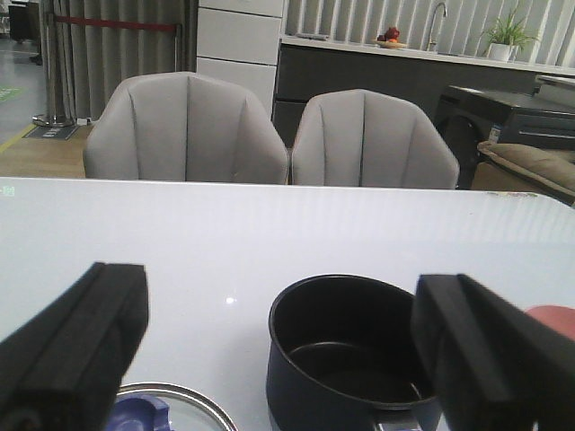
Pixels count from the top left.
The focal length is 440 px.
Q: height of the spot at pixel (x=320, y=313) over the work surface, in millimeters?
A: It's 48 mm up.
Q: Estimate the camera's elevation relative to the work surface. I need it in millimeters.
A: The camera is at 330 mm.
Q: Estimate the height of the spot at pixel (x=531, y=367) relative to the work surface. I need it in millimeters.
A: It's 281 mm up.
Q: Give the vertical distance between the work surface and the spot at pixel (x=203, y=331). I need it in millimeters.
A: It's 0 mm up.
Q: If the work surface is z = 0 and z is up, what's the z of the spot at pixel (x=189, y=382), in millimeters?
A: Its height is 0 mm.
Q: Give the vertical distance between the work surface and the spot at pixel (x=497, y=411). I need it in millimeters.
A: Its height is 274 mm.
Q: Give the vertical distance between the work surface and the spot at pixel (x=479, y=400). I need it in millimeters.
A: It's 274 mm up.
